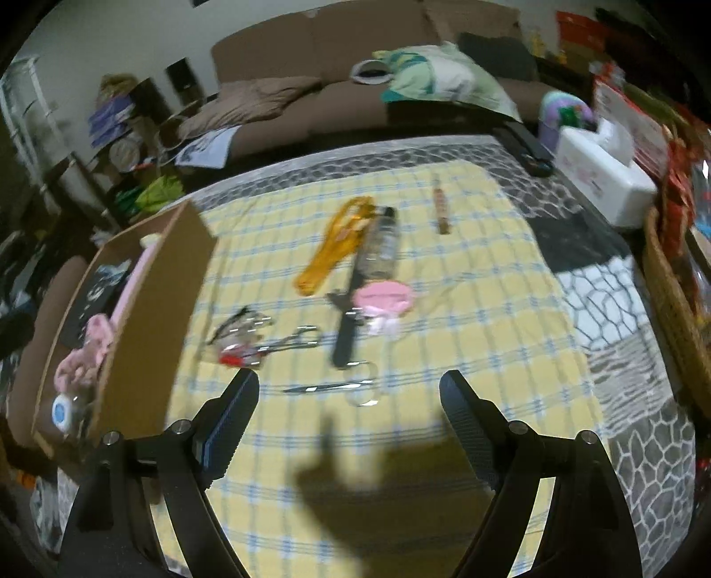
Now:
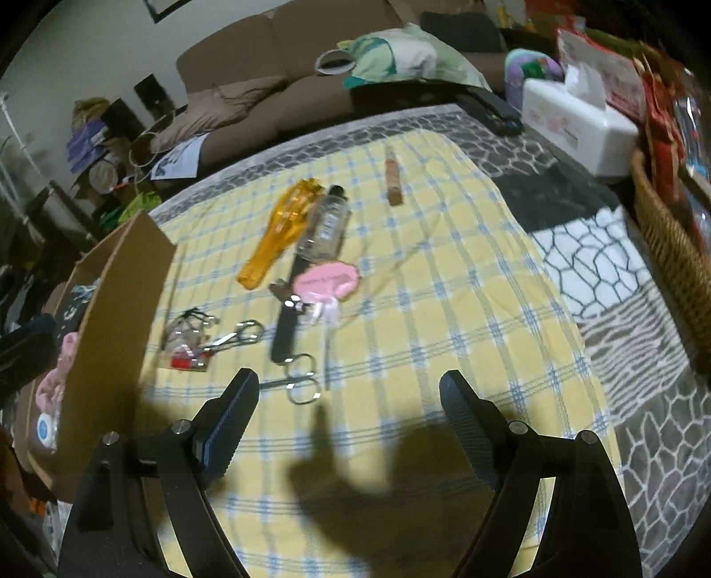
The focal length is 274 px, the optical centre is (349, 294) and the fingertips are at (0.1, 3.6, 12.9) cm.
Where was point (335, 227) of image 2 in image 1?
[391, 248]
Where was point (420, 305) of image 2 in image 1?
[465, 328]
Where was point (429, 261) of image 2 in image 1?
[473, 290]
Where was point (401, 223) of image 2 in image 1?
[449, 251]
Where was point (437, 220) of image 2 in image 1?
[480, 254]
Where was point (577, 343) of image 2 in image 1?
[584, 370]
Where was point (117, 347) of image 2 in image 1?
[158, 337]
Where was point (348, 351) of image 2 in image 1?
[405, 361]
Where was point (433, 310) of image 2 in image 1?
[476, 333]
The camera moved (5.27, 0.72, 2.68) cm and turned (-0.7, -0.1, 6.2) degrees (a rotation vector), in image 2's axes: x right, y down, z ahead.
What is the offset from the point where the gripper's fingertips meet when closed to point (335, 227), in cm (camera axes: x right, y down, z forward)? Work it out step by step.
In image 1: (391, 248)
Lens distortion: small
Corrected for the turn = (391, 248) rotated by (0.7, 0.1, -6.2) degrees = (386, 240)
Disparity in x = 386 - 335 = 51 px
Pixels from centre = 386 - 349 = 37 px
Depth = (focal length · move right - pixels from centre · move ahead) / disparity = (274 · 5.27 - 37 · 2.68) / 51 = (1443.98 - 99.16) / 51 = 1344.82 / 51 = 26.4 cm
Right of the camera ≈ -1.3 cm
Down from the camera ≈ -6.6 cm
Offset = (right, down, depth) - fingertips = (-1.3, -6.6, 26.4) - (0.1, 3.6, 12.9) = (-1.4, -10.2, 13.5) cm
Between the fingers? no
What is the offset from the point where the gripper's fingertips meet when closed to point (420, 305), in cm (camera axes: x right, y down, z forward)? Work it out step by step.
In image 1: (465, 328)
Lens distortion: too large to triangulate
Estimated depth ≈ 19.7 cm
Right of the camera = (x - centre x) · depth / focal length = (420 - 349) · 19.7 / 274 = 5.1 cm
Down from the camera = (y - centre y) · depth / focal length = (305 - 294) · 19.7 / 274 = 0.8 cm
Offset = (right, down, depth) - fingertips = (5.1, 0.8, 19.7) - (0.1, 3.6, 12.9) = (5.0, -2.8, 6.8) cm
Between the fingers? no
